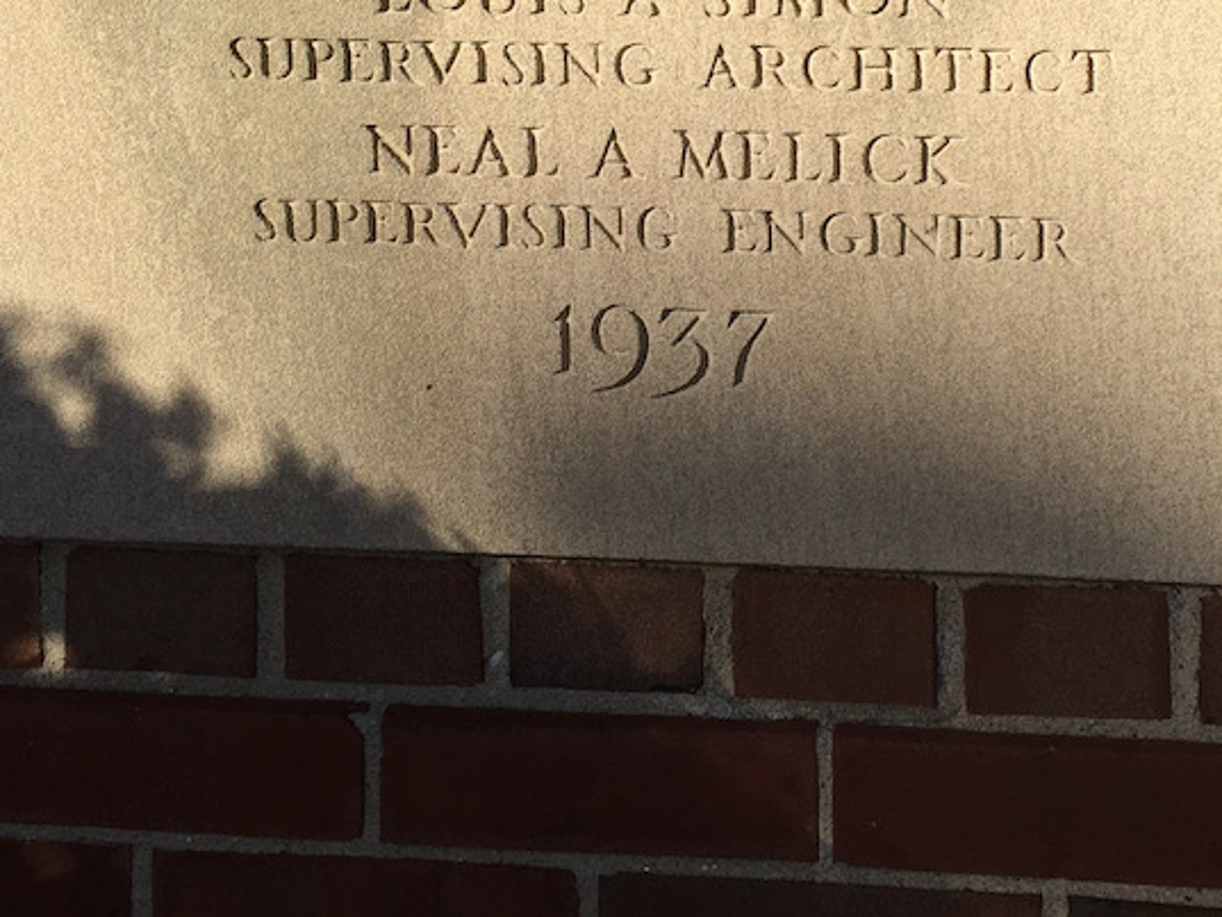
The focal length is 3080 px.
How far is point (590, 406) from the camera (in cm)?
137.2
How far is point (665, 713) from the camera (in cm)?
140.8
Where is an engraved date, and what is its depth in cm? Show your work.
Pixel: (656, 347)
Edge pixels: (558, 349), (758, 344)
Size in pixels = √((758 - 558)² + (349 - 344)²) = 200 px
Real size ≈ 8.9 cm
Depth = focal length · real size / size in pixels = 3080 · 8.9 / 200 = 137.1 cm
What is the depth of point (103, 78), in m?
1.368
